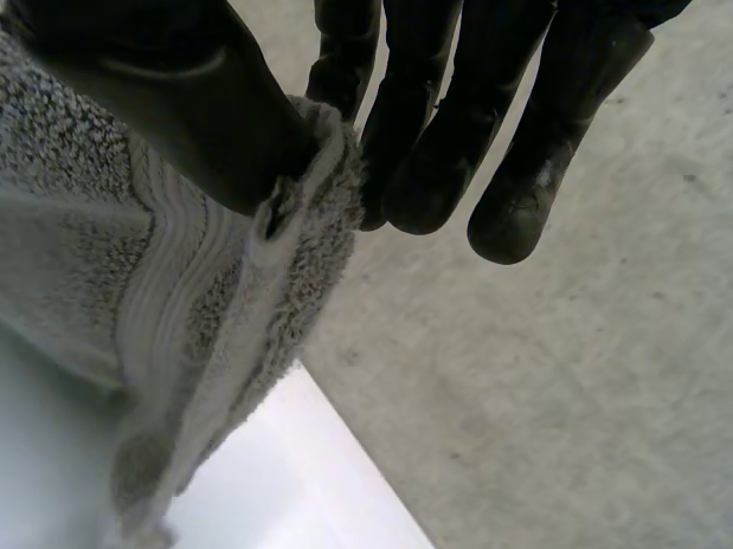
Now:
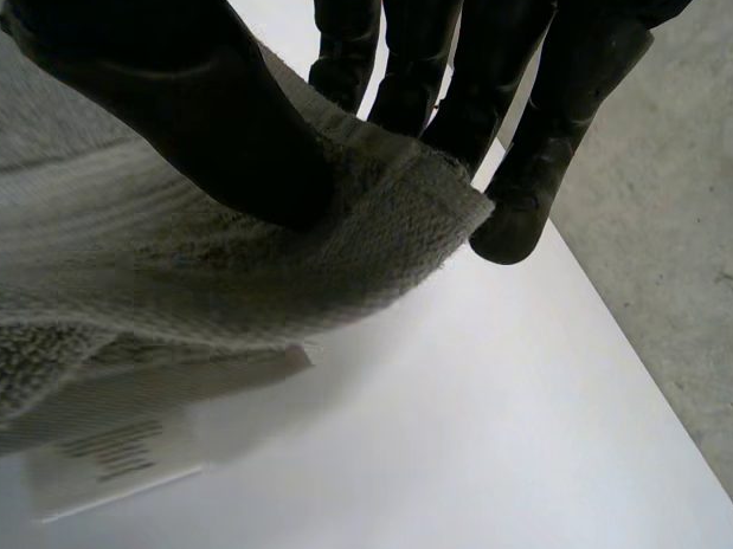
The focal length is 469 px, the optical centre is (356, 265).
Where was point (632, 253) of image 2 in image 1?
[400, 443]
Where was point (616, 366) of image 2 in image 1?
[395, 537]
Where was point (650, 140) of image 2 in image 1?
[397, 364]
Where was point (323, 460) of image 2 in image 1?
out of view
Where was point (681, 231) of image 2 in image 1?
[425, 425]
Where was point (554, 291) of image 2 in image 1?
[344, 488]
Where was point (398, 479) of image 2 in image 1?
out of view
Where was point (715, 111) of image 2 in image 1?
[428, 347]
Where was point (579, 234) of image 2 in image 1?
[364, 431]
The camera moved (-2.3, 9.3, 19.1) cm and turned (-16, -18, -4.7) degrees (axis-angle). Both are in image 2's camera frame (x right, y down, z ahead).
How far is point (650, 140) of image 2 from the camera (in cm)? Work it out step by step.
Match in image 1: (397, 364)
Lens distortion: small
With the camera's turn undone = (397, 364) rotated by (16, 18, 4.7) degrees = (550, 243)
Parallax in y = 243 - 140 = 103 px
Pixels from centre = 243 - 265 = -22 px
Depth = (focal length * move down - pixels from centre * move ahead) / parallax = (469 * 9.3 - (-22) * 19.1) / 103 = (4361.7 - (-420.2)) / 103 = 4781.9 / 103 = 46.4 cm
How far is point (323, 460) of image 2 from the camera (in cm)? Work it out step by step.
Match in image 1: out of view, so can't triangulate
Depth ~ 19.6 cm
